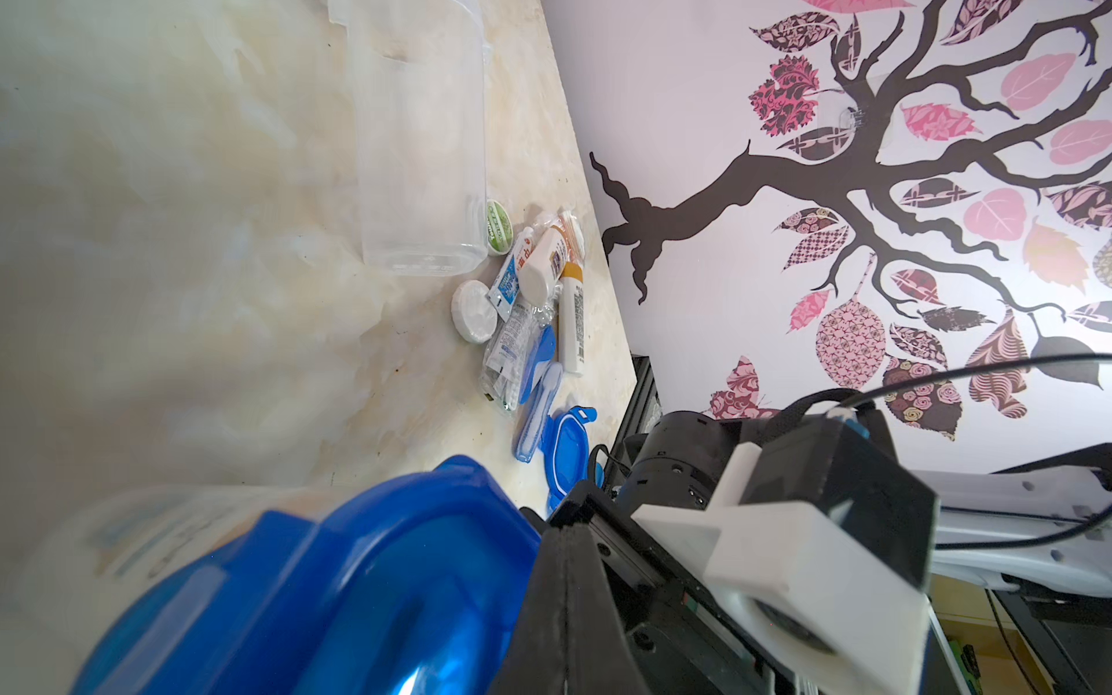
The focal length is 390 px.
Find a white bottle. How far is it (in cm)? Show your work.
Pixel: (569, 334)
Edge pixels: (571, 262), (571, 373)
Apparent size = 373 - 262 = 111 px
Physical size ≈ 11.9 cm
Distance from the camera = focal length · physical size / apparent size = 390 · 11.9 / 111 = 41.8 cm
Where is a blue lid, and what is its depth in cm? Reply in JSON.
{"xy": [565, 445], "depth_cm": 41.8}
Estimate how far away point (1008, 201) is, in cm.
48.5
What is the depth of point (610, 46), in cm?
58.0
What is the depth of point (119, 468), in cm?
13.5
